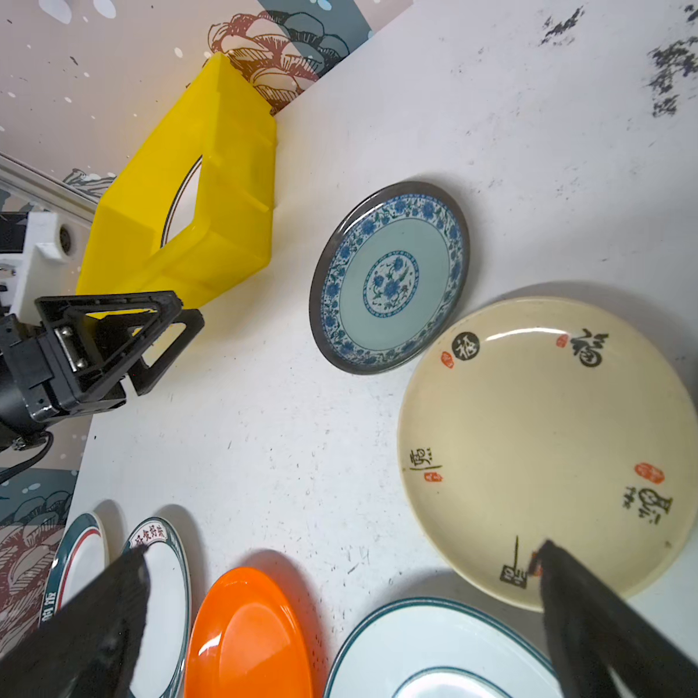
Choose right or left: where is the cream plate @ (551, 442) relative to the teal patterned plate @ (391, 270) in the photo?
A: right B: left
A
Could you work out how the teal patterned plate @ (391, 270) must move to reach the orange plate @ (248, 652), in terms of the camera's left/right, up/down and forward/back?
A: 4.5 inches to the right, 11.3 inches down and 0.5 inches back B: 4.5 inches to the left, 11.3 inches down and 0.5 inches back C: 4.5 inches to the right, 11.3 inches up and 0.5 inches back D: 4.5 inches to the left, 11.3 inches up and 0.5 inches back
B
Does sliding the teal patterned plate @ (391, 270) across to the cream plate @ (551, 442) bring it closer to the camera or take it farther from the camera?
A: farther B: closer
B
